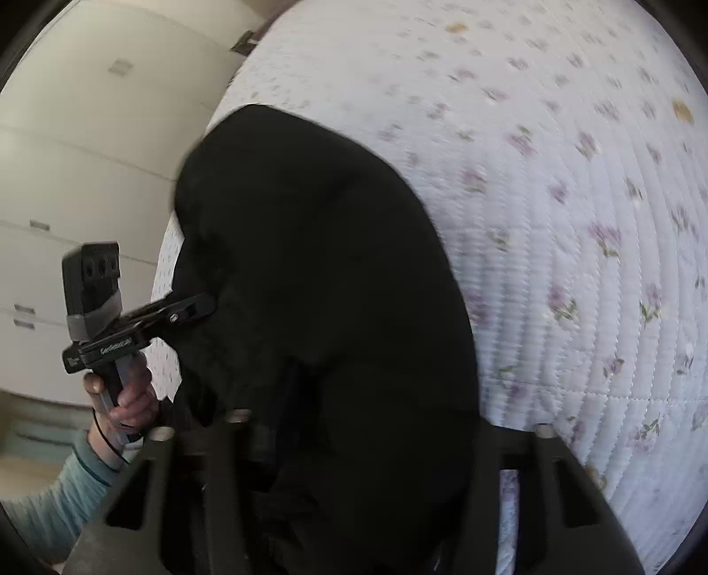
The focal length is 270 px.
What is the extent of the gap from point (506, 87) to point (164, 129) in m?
1.547

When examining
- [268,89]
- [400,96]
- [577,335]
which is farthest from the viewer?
[268,89]

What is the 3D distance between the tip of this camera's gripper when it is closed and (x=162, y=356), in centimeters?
41.5

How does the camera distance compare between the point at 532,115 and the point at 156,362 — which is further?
the point at 156,362

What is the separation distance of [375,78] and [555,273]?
0.695ft

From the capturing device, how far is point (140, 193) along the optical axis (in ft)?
3.137

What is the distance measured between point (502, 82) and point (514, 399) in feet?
0.594

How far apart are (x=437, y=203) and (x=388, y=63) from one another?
6.57 inches

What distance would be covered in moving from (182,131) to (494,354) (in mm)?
1615

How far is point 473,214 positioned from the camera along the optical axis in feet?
0.393

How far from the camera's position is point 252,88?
0.407m

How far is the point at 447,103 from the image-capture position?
5.43 inches

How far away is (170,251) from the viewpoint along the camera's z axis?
1.483 ft

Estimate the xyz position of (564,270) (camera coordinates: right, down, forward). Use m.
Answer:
(0.088, -0.011, 0.090)

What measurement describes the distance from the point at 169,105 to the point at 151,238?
0.737 m

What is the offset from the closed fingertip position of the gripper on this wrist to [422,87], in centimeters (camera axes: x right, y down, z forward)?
(4.9, -18.7, 2.3)

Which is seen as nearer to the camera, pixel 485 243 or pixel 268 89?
pixel 485 243

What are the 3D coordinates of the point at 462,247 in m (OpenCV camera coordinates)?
(0.051, -0.023, 0.121)

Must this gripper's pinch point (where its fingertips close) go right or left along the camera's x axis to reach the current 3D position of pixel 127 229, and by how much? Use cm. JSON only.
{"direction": "left", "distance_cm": 105.6}

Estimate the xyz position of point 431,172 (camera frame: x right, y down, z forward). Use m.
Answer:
(0.043, -0.069, 0.138)

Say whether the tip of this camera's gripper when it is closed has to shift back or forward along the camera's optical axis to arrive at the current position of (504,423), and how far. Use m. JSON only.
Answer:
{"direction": "back", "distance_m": 0.035}

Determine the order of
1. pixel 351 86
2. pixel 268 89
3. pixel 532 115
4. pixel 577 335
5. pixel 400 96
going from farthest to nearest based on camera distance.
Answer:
pixel 268 89, pixel 351 86, pixel 400 96, pixel 532 115, pixel 577 335

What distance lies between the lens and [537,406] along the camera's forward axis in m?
0.087

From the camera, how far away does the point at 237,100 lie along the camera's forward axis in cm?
44.8

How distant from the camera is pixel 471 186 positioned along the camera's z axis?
122mm

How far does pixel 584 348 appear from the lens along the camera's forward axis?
0.261ft

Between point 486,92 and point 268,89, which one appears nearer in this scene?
point 486,92
